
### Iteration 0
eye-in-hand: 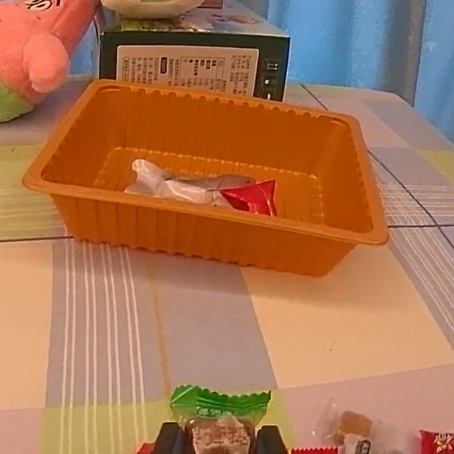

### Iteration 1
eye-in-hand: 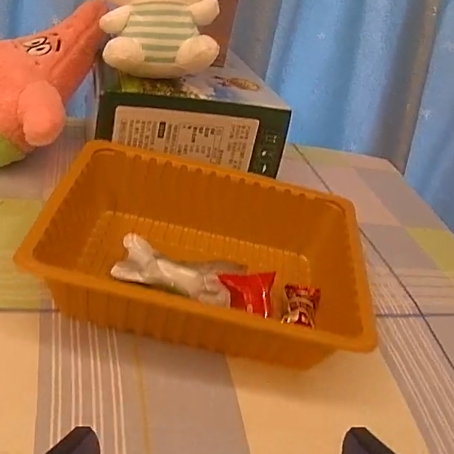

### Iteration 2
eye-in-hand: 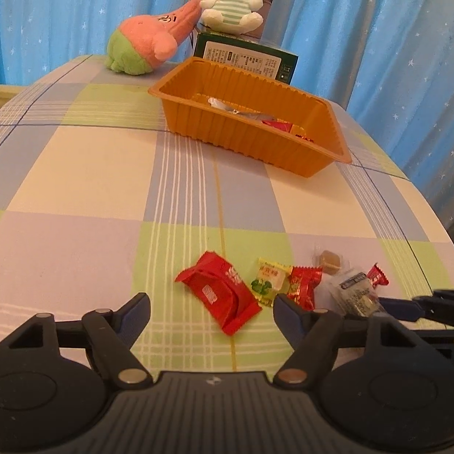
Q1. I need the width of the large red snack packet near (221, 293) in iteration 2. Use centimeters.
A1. 3.4

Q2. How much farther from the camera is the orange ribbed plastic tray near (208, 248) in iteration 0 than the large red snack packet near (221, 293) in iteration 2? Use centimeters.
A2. 23.7

